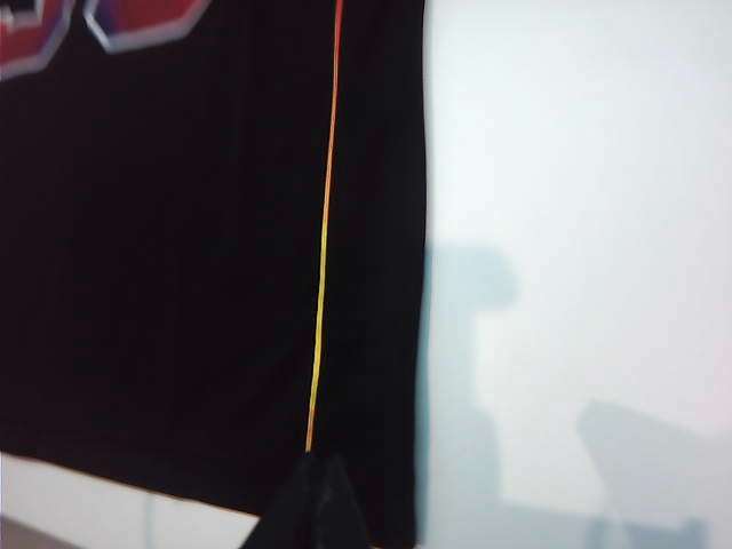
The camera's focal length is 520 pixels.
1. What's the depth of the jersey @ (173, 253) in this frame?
Around 10.0 inches.
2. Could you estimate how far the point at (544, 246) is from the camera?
Depth: 7.3 inches.
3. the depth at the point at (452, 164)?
Close to 8.1 inches.
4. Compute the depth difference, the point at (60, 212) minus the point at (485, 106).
The point at (60, 212) is 3.5 inches farther back.
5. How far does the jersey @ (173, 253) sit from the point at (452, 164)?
Roughly 5.6 inches in a straight line.
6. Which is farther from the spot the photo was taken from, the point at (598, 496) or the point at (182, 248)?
That would be the point at (182, 248).
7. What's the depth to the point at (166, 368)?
9.6 inches or so.
